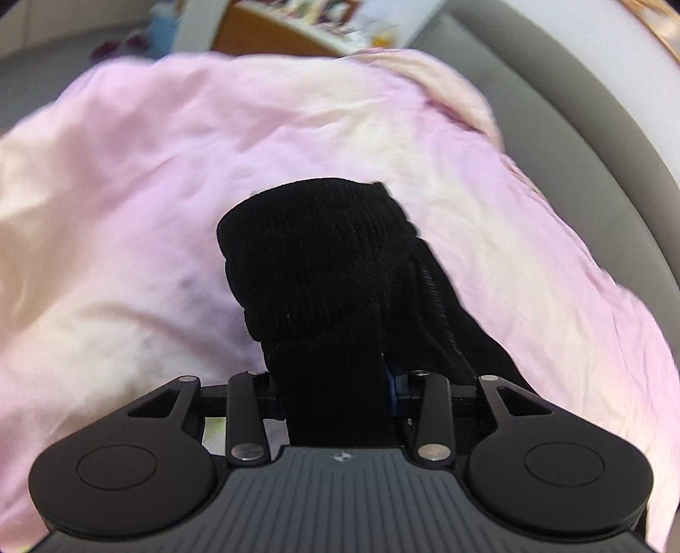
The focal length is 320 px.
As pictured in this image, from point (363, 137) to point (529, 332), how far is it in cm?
34.4

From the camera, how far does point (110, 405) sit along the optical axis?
0.409 ft

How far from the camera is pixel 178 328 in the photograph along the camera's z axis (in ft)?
0.563

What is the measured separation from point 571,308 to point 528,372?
254mm

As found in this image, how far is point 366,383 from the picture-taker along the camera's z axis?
4.10 inches

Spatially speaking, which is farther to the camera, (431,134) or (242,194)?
(431,134)

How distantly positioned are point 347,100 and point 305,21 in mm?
883

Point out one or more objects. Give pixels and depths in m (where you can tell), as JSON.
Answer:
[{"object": "grey padded headboard", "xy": [573, 127], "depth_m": 0.731}, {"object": "black pants", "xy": [322, 264]}, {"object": "pink duvet", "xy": [127, 212], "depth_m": 0.193}]

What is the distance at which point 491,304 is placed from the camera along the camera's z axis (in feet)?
1.155

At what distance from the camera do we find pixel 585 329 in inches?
18.50

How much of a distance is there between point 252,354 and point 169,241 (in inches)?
3.86

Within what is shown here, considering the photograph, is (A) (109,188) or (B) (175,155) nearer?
(A) (109,188)

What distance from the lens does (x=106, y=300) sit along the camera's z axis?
156mm

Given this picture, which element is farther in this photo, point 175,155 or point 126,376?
point 175,155

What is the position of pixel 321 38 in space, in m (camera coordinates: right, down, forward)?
(-0.072, -0.830, 0.842)

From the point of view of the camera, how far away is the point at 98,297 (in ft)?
0.504

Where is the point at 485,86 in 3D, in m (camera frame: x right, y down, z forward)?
(0.461, -0.639, 0.810)

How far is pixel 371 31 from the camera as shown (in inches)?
39.78
